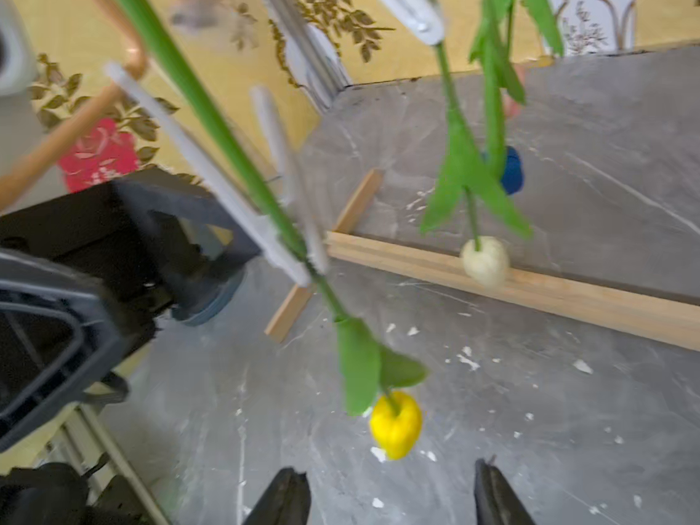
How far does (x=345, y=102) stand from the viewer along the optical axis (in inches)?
33.50

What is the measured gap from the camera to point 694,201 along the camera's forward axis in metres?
0.362

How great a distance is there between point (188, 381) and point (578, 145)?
57.9cm

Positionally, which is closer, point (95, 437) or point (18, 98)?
point (18, 98)

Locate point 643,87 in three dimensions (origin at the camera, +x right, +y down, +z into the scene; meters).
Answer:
(0.353, -0.196, 0.470)

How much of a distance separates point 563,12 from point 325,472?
629mm

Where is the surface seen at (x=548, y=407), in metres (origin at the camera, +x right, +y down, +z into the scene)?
(0.164, 0.110, 0.333)

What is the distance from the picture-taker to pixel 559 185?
45.1cm

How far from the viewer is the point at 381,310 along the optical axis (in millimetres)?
485

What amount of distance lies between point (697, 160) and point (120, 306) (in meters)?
0.492

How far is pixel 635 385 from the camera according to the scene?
1.012 feet

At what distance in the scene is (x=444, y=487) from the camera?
34.2 cm

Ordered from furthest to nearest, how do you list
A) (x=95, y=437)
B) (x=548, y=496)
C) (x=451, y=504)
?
(x=95, y=437)
(x=451, y=504)
(x=548, y=496)

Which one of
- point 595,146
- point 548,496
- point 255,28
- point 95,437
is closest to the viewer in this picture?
point 548,496

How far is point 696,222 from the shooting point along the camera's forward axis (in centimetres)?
35.1

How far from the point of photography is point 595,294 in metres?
0.317

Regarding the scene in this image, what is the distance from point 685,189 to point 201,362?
60.8cm

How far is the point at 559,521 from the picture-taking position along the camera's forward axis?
28.8cm

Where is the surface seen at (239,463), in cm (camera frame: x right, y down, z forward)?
(-11.7, 20.3, 46.7)

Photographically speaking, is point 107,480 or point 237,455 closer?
point 237,455

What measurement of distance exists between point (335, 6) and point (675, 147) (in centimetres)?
60.8

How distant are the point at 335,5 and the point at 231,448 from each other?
2.317ft
